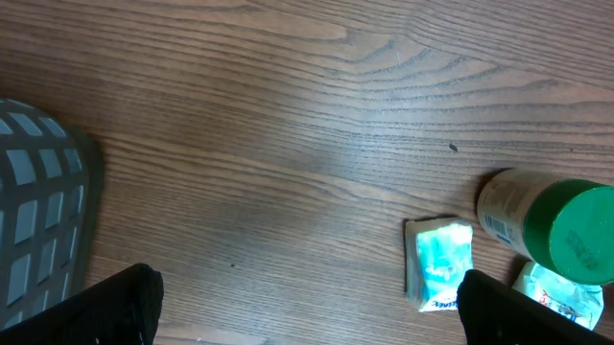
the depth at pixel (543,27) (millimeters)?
about 256 millimeters

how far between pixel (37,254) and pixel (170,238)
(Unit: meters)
about 0.10 meters

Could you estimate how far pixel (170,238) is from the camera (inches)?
about 11 inches

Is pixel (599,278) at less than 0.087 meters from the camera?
no

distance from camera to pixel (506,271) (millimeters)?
about 286 millimeters

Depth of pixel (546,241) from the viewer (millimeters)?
about 196 millimeters

